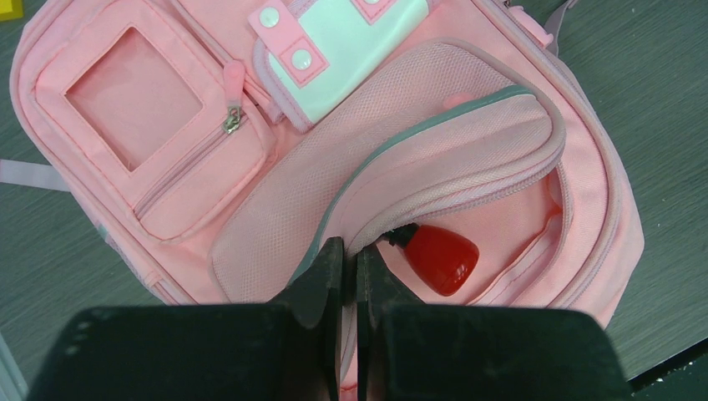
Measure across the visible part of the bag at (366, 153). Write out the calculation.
Physical span ≈ 38.4 cm
Endpoints: (30, 137), (621, 166)
Apparent span = √((621 - 30)² + (166 - 137)²) = 592 px
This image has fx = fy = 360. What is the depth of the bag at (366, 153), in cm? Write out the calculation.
Distance from the camera = focal length × physical span / apparent span = 360 × 38.4 / 592 = 23.4 cm
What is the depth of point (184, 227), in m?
0.238
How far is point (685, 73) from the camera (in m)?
0.336
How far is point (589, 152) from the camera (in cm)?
20.5
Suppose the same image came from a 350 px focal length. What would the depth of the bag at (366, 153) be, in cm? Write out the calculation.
Distance from the camera = focal length × physical span / apparent span = 350 × 38.4 / 592 = 22.7 cm
